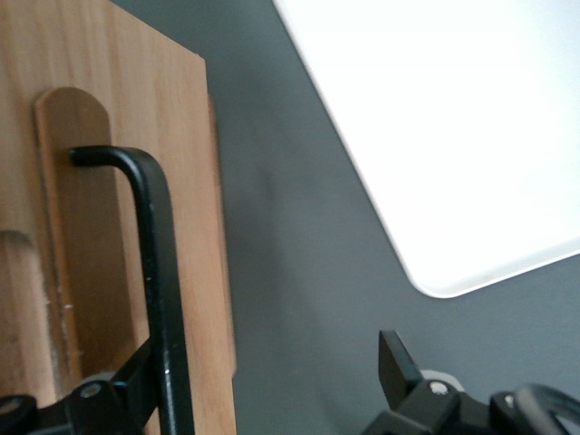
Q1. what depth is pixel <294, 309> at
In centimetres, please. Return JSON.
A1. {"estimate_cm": 42.1}

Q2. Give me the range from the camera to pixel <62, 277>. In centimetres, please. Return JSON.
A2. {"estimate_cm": 12.2}

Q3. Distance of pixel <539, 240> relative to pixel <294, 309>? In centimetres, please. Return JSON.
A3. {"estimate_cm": 26.8}

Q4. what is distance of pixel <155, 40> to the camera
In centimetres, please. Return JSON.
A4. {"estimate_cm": 18.4}

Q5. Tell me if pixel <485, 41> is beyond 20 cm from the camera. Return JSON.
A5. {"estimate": true}

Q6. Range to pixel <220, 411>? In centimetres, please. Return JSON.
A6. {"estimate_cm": 21.4}

